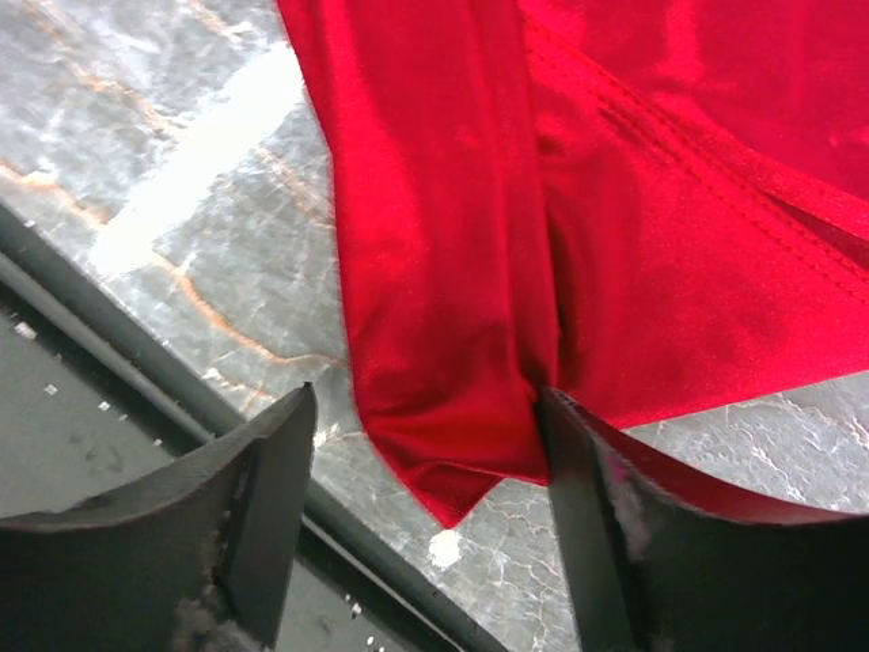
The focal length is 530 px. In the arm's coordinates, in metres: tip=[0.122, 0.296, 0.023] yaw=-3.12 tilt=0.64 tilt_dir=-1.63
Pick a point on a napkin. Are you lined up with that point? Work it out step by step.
Napkin: at (611, 204)
Where the gripper would land if lowered vertically: (423, 392)
Gap right in the picture: about 0.054 m
Gap up in the picture: about 0.054 m
Picture right, in the arm's axes = (cos(yaw), sin(yaw)) = (cos(-3.12), sin(-3.12)) = (-1.000, -0.022)
Picture up, in the arm's axes = (-sin(yaw), cos(yaw)) = (0.022, -1.000)
Move = gap right * picture right + gap up * picture up = 0.054 * (-1.000, -0.022) + 0.054 * (0.022, -1.000) = (-0.053, -0.055) m
Target = tip + move = (0.122, 0.296) + (-0.053, -0.055) = (0.069, 0.241) m
Length of the move = sqrt((-0.053)^2 + (-0.055)^2) = 0.076 m
Lined up (within 0.02 m)? 0.076 >= 0.02, so no
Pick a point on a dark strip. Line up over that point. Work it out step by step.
Dark strip: at (124, 394)
Where the gripper would land if lowered vertically: (423, 392)
Gap right in the picture: about -0.089 m
Gap up in the picture: about 0.000 m
Picture right, in the arm's axes = (cos(yaw), sin(yaw)) = (cos(-3.12), sin(-3.12)) = (-1.000, -0.022)
Picture up, in the arm's axes = (-sin(yaw), cos(yaw)) = (0.022, -1.000)
Move = gap right * picture right + gap up * picture up = -0.089 * (-1.000, -0.022) + 0.000 * (0.022, -1.000) = (0.089, 0.002) m
Target = tip + move = (0.122, 0.296) + (0.089, 0.002) = (0.211, 0.298) m
Length of the move = sqrt(0.089^2 + 0.002^2) = 0.089 m
Lined up before moving (within 0.02 m)? 0.089 >= 0.02, so no
